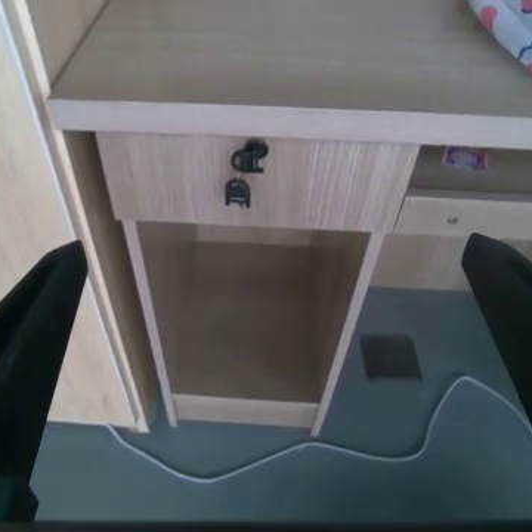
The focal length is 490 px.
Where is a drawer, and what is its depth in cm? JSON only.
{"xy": [331, 183], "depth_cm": 46.0}
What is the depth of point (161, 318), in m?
0.708
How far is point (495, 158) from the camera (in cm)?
49.2
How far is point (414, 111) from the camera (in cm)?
39.1
